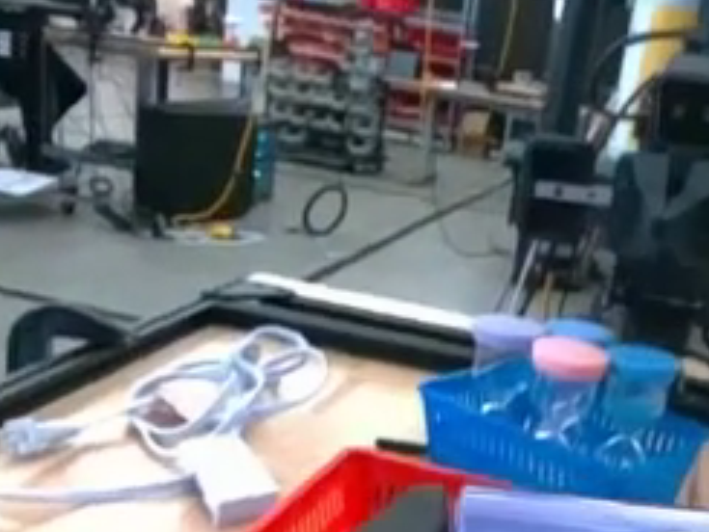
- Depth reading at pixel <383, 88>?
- ~541 centimetres
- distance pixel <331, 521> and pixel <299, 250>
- ~420 centimetres
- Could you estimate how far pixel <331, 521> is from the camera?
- ~44 centimetres
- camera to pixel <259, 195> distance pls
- ~522 centimetres
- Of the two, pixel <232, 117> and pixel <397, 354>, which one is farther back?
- pixel <232, 117>
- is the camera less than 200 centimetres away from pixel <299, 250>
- no
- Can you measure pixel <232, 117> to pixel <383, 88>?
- ~94 centimetres
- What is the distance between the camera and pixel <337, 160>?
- ~560 centimetres
